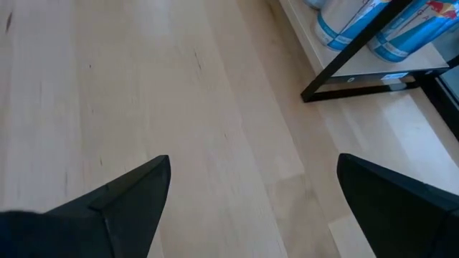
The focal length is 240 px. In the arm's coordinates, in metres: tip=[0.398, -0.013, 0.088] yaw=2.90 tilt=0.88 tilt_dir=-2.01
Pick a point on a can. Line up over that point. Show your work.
Can: pixel (426, 18)
Going straight down, the gripper lands at: (214, 204)
Error right in the picture ≈ 0.171 m
Error up in the picture ≈ 0.152 m
Picture right, in the arm's axes = (cos(yaw), sin(yaw)) = (cos(2.90), sin(2.90)) = (-0.971, 0.239)
Picture up, in the arm's axes = (-sin(yaw), cos(yaw)) = (-0.239, -0.971)
Move = error right × picture right + error up × picture up = 0.171 × (-0.971, 0.239) + 0.152 × (-0.239, -0.971) = (-0.202, -0.107) m
New position = tip + move = (0.398, -0.013) + (-0.202, -0.107) = (0.196, -0.120) m
Distance to move = √((-0.202)² + (-0.107)²) = 0.229 m
Lined up to begin with (within 0.02 m)? 0.229 ≥ 0.02, so no
